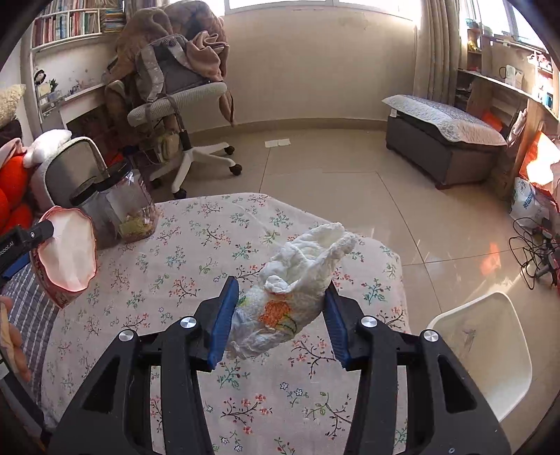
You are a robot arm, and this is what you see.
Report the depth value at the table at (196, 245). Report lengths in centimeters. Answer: 38.0cm
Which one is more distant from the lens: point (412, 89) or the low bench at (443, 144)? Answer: point (412, 89)
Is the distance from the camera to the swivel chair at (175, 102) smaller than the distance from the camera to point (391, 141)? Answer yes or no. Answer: yes
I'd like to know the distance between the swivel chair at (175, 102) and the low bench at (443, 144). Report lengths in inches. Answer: 47.9in
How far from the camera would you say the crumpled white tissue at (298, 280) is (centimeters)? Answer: 10.5cm
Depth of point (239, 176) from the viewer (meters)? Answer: 1.110m
